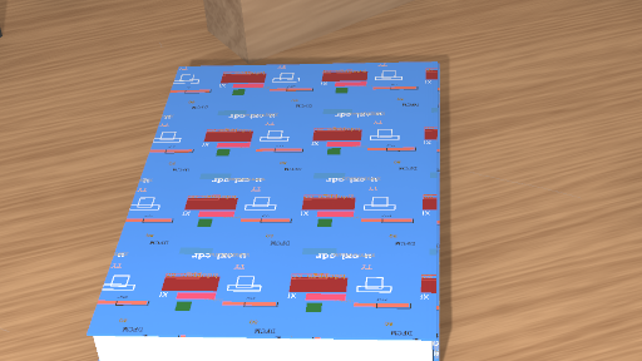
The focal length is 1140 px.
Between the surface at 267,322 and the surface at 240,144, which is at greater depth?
For the surface at 267,322 versus the surface at 240,144, the deeper object is the surface at 240,144.
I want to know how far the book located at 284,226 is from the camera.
Relative to the camera, the book located at 284,226 sits at a depth of 48.0 cm.
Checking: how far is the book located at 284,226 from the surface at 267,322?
In the real scene, the book located at 284,226 and the surface at 267,322 are separated by 5.8 cm, point to point.
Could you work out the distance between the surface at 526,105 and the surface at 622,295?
Measured in 3D, the distance from the surface at 526,105 to the surface at 622,295 is 14.1 cm.
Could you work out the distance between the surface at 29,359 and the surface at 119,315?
The surface at 29,359 and the surface at 119,315 sit about 4.5 cm from each other.
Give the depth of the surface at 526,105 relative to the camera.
The surface at 526,105 lies at roughly 57.4 cm from the camera.
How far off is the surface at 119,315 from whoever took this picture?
From the lens, the surface at 119,315 is about 44.3 cm away.
